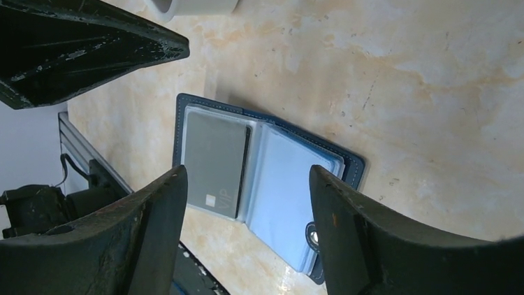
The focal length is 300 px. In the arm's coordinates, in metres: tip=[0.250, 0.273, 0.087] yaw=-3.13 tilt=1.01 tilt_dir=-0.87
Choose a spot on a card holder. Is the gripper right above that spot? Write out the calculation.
Card holder: at (240, 148)
Going straight down, the gripper lands at: (321, 150)
Error right in the picture ~ -0.067 m
Error up in the picture ~ -0.008 m
Picture right, in the arm's axes = (cos(yaw), sin(yaw)) = (cos(-3.13), sin(-3.13)) = (-1.000, -0.012)
Picture up, in the arm's axes = (-sin(yaw), cos(yaw)) = (0.012, -1.000)
Move = error right * picture right + error up * picture up = -0.067 * (-1.000, -0.012) + (-0.008) * (0.012, -1.000) = (0.067, 0.009) m
Target = tip + move = (0.250, 0.273) + (0.067, 0.009) = (0.317, 0.282) m
Distance to move = sqrt(0.067**2 + 0.009**2) = 0.068 m
Lined up (within 0.02 m)? 0.068 >= 0.02, so no
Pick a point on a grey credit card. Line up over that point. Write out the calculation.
Grey credit card: at (216, 137)
Going straight down, the gripper lands at: (321, 150)
Error right in the picture ~ -0.085 m
Error up in the picture ~ 0.000 m
Picture right, in the arm's axes = (cos(yaw), sin(yaw)) = (cos(-3.13), sin(-3.13)) = (-1.000, -0.012)
Picture up, in the arm's axes = (-sin(yaw), cos(yaw)) = (0.012, -1.000)
Move = error right * picture right + error up * picture up = -0.085 * (-1.000, -0.012) + 0.000 * (0.012, -1.000) = (0.085, 0.001) m
Target = tip + move = (0.250, 0.273) + (0.085, 0.001) = (0.335, 0.274) m
Distance to move = sqrt(0.085**2 + 0.001**2) = 0.085 m
Lined up to begin with (within 0.02 m)? 0.085 >= 0.02, so no
